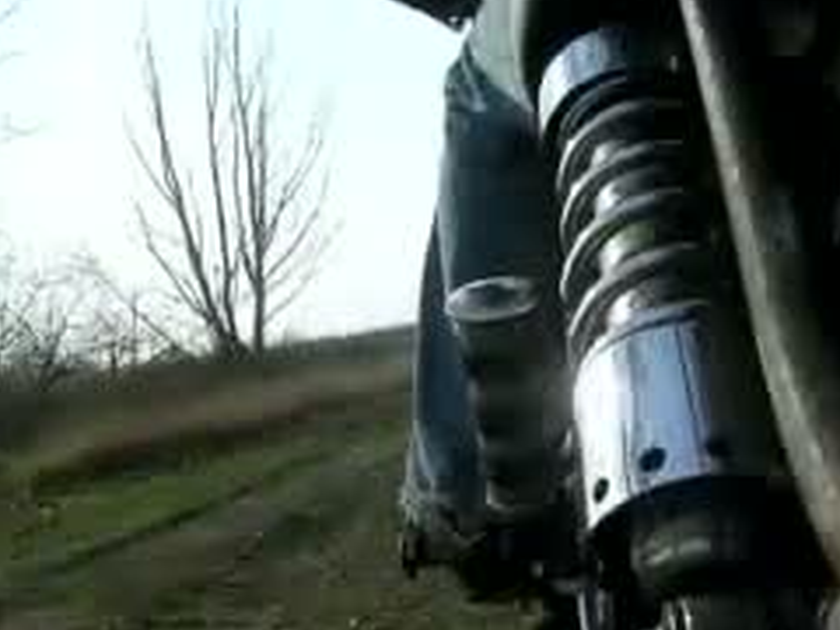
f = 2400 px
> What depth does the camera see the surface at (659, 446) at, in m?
0.958 meters
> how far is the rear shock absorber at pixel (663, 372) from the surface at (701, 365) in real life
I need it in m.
0.016 meters
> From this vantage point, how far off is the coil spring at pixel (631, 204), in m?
1.054 meters
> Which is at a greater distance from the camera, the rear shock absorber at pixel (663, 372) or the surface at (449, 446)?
the surface at (449, 446)
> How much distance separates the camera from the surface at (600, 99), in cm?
111.5 centimeters
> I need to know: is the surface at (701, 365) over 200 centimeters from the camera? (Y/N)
N
